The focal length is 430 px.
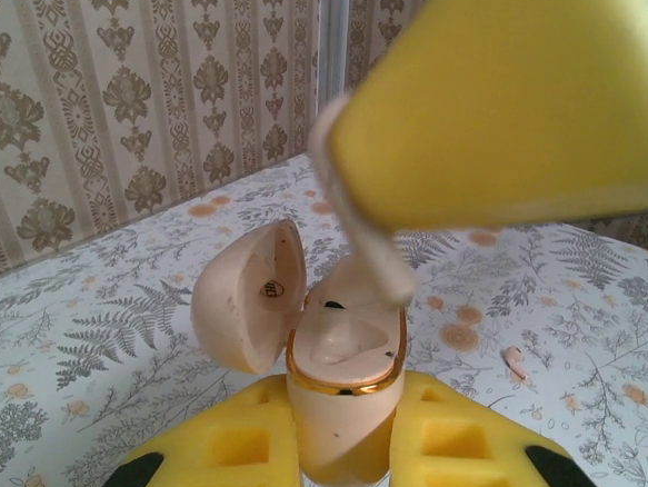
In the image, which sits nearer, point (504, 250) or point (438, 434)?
point (438, 434)

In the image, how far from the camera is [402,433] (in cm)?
6.6

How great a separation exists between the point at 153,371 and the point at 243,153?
48.3 centimetres

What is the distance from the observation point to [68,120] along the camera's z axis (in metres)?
0.531

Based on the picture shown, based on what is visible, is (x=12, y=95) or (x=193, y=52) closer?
(x=12, y=95)

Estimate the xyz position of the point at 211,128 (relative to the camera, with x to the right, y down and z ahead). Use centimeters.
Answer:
(-18.3, -18.7, 70.8)

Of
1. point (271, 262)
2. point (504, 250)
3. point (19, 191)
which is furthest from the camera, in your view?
point (504, 250)

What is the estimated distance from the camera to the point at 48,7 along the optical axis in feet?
1.558

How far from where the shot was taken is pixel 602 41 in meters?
0.037

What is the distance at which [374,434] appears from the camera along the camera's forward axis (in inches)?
2.84

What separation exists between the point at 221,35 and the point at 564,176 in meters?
0.716

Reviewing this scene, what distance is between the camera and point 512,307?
0.486 meters

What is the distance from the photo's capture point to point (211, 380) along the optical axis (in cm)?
38.5

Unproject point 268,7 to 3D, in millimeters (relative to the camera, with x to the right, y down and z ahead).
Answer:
(-91, -390, 711)

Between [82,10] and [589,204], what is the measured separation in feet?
2.007

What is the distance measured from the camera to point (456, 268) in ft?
1.793

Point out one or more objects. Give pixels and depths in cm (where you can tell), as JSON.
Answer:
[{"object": "pale pink charging case", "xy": [342, 403], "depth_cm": 6.8}, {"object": "lid", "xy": [248, 297]}]

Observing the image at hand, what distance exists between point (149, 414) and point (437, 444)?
1.129ft
